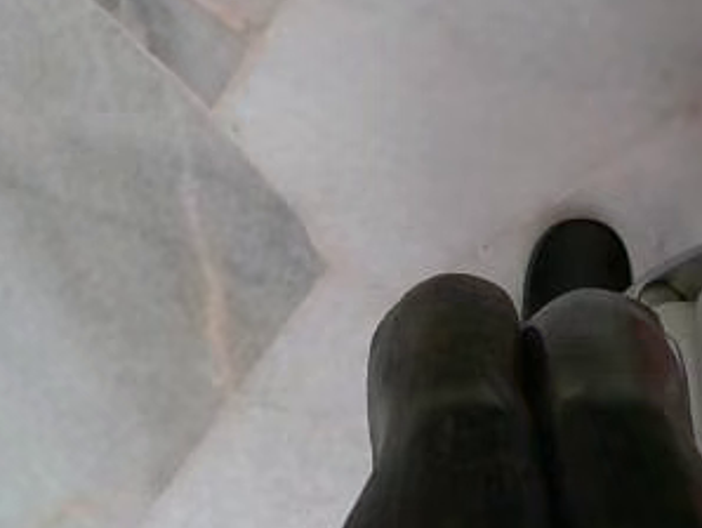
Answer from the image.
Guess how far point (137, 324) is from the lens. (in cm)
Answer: About 66.8 cm
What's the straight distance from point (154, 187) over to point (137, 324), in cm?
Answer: About 9.3 cm
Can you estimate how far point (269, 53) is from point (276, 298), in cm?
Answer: About 16.3 cm
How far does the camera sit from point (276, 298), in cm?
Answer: About 65.4 cm
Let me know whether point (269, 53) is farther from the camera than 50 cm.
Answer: Yes
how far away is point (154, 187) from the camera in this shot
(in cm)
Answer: About 66.6 cm
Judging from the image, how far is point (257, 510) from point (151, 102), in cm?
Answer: About 28.4 cm
